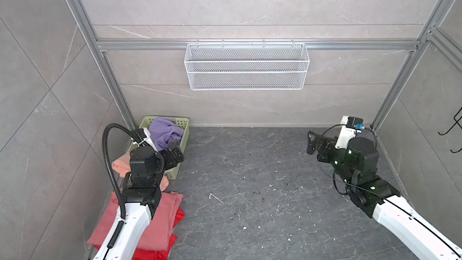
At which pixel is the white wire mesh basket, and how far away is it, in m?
(209, 69), 0.953 m
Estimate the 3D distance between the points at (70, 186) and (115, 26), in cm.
57.3
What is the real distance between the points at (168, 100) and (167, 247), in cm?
63.3
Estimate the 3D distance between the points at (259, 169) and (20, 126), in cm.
78.0
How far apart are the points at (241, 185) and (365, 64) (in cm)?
69.0
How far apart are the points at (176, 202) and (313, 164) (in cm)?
58.7
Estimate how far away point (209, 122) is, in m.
1.251
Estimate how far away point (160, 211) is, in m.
0.885
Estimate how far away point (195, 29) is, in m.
0.902
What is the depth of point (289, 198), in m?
0.987
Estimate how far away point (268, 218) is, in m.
0.937
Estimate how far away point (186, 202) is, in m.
0.980
